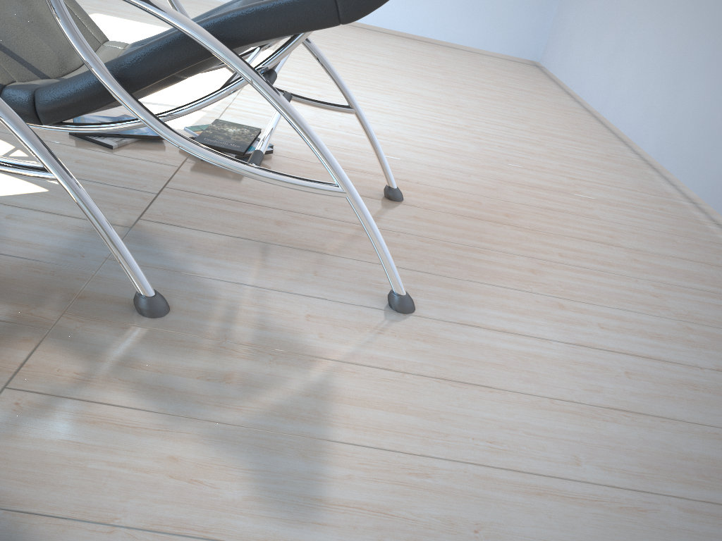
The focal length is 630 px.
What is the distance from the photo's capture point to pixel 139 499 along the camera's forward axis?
1.00m

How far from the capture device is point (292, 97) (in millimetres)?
2154

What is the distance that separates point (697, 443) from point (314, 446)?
89cm

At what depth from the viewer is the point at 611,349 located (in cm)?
171

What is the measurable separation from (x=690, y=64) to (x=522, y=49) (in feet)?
9.25

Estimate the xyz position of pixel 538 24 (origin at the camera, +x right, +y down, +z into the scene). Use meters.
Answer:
(1.66, -2.31, 5.86)

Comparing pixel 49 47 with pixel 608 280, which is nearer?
pixel 49 47

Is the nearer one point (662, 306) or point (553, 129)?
point (662, 306)

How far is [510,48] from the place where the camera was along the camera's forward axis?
235 inches

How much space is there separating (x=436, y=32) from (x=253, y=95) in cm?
332

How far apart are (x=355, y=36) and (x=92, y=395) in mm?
4783

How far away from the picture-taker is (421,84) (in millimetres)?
4231

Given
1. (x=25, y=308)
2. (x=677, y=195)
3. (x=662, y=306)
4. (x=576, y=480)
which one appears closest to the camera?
(x=576, y=480)

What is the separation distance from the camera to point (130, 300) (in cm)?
146

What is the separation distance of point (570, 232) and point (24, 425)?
1.96m

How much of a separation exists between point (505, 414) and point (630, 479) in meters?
0.27

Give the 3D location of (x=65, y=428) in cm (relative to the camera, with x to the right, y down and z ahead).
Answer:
(-52, 28, 109)

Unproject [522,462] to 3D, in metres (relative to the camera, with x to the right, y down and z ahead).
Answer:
(0.32, 0.39, 1.25)

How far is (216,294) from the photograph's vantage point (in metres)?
1.55

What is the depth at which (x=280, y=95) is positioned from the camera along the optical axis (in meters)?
1.41

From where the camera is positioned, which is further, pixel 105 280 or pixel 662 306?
pixel 662 306

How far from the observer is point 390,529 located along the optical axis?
3.44 ft

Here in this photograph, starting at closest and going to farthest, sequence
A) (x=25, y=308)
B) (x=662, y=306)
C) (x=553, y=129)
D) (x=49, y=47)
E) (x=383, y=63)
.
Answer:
(x=25, y=308)
(x=49, y=47)
(x=662, y=306)
(x=553, y=129)
(x=383, y=63)
